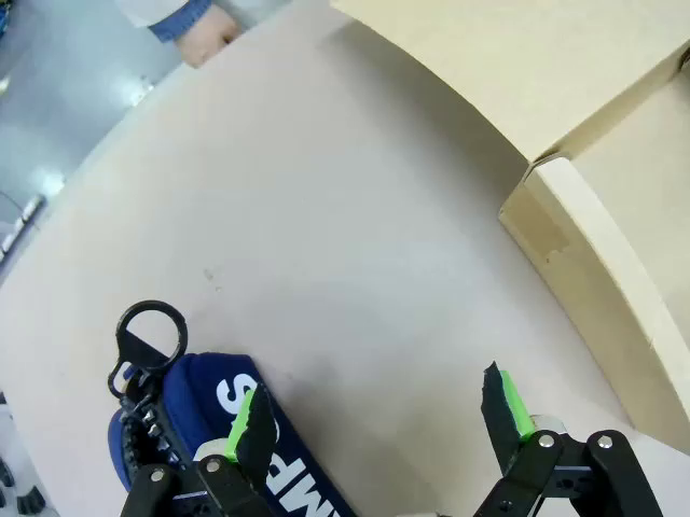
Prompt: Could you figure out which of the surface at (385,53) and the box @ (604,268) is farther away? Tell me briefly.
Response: The surface at (385,53) lies farther out.

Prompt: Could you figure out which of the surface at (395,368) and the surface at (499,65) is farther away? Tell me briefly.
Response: The surface at (395,368) lies farther out.

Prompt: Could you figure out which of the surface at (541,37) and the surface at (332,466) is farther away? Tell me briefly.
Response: The surface at (332,466) lies farther out.

